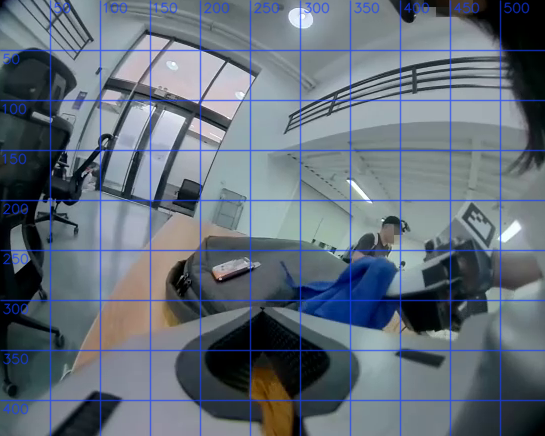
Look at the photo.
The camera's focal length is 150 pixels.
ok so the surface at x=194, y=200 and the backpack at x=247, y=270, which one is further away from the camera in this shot the surface at x=194, y=200
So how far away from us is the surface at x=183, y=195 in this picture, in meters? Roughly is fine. 3.1 meters
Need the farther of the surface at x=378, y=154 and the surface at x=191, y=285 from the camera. the surface at x=378, y=154
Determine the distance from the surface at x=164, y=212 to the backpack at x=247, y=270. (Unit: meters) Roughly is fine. 3.9 meters
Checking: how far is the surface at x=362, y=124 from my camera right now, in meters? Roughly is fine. 1.7 meters
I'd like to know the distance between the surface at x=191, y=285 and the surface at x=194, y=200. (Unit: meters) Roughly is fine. 3.5 meters
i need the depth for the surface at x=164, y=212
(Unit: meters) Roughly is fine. 3.2 meters
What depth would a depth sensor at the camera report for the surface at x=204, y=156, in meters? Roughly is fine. 3.5 meters
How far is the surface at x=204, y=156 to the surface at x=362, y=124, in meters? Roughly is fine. 3.4 meters
